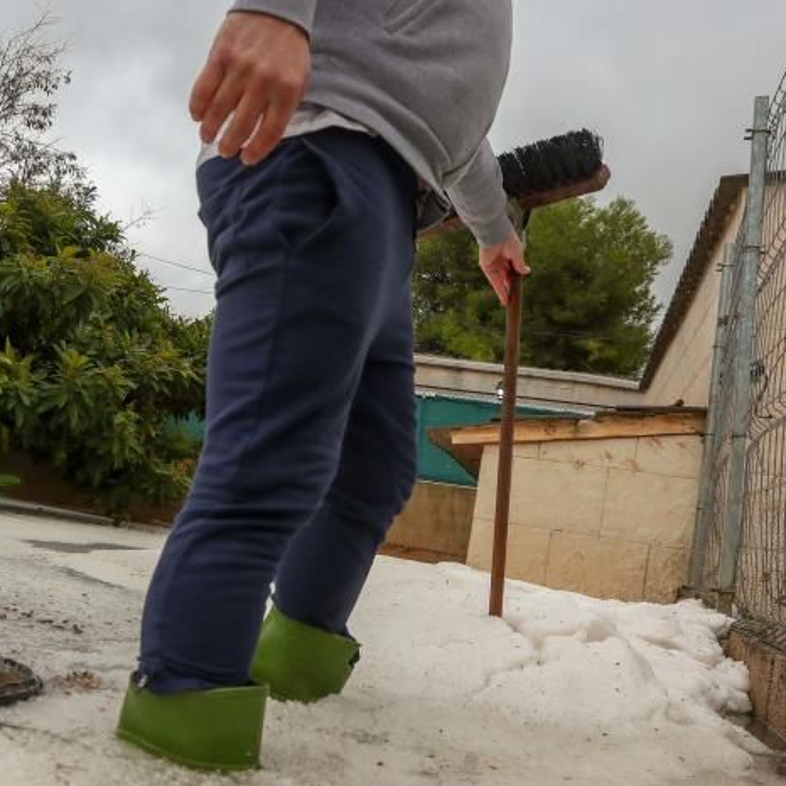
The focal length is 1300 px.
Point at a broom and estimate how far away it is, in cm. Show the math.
Pixel: (528, 194)
Opposite edges: (488, 613), (555, 137)
Size in pixels = √((555 - 488)² + (613 - 137)²) = 481 px
Real size ≈ 132.2 cm
Depth = focal length · real size / size in pixels = 1300 · 132.2 / 481 = 357.3 cm
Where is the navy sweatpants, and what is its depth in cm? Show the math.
Pixel: (290, 403)
Opposite edges: (235, 682), (351, 130)
Size in pixels = √((351 - 235)² + (682 - 130)²) = 564 px
Real size ≈ 87.1 cm
Depth = focal length · real size / size in pixels = 1300 · 87.1 / 564 = 200.8 cm
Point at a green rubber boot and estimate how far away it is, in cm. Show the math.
Pixel: (198, 726)
Opposite edges: (118, 721), (262, 731)
Size in pixels = √((262 - 118)² + (731 - 721)²) = 144 px
Real size ≈ 21.8 cm
Depth = focal length · real size / size in pixels = 1300 · 21.8 / 144 = 196.8 cm
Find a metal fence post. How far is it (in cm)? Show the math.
Pixel: (746, 348)
Opposite edges: (726, 601), (761, 95)
Size in pixels = √((761 - 726)² + (601 - 95)²) = 507 px
Real size ≈ 177.9 cm
Depth = focal length · real size / size in pixels = 1300 · 177.9 / 507 = 456.2 cm
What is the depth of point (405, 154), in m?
2.063
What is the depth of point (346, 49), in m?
2.051
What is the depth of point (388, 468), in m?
2.449
